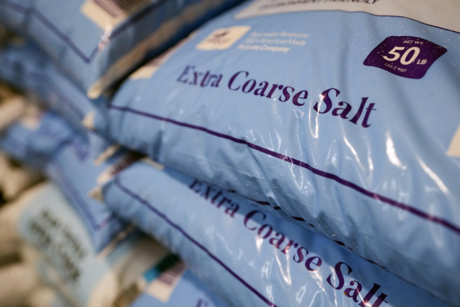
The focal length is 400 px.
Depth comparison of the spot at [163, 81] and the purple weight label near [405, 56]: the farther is the spot at [163, 81].
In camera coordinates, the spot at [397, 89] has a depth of 37.7 cm.
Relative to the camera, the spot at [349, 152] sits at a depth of 37.2 cm.
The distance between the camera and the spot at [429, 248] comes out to 32.9 cm.
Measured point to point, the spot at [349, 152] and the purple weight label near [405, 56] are 11.7 cm apart.
